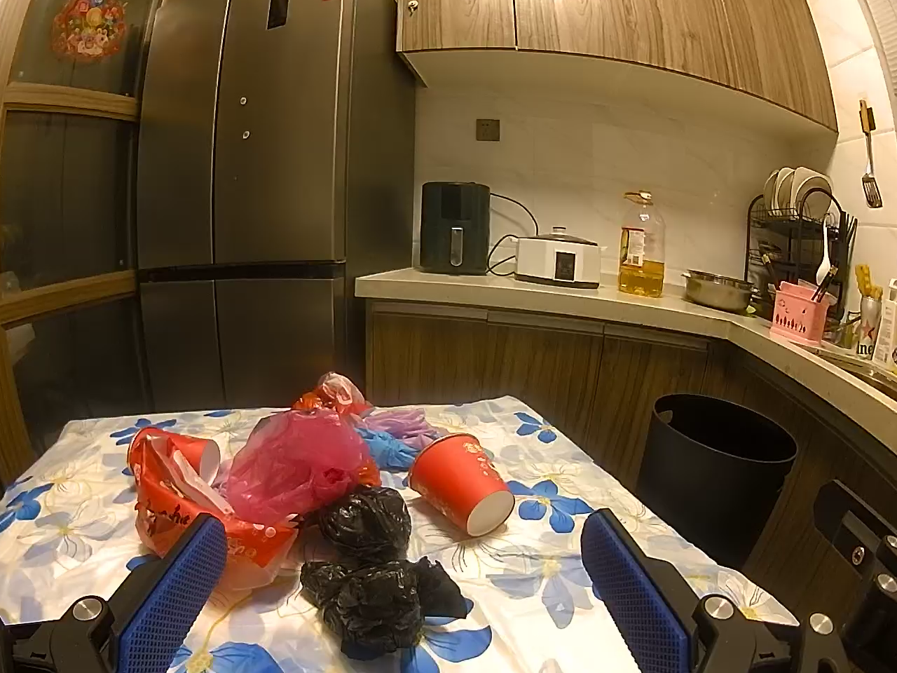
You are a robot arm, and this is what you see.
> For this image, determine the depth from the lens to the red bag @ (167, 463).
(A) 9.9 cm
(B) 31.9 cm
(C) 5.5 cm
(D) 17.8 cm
(B) 31.9 cm
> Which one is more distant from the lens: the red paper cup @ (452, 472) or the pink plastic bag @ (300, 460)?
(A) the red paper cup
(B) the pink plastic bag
(A) the red paper cup
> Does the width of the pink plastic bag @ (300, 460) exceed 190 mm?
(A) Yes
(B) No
(B) No
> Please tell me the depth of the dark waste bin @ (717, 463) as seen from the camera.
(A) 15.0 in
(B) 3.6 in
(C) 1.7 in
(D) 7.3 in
(A) 15.0 in
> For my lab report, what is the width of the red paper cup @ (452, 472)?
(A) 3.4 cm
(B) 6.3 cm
(B) 6.3 cm
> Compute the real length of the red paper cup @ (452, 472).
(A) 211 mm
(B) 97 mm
(B) 97 mm
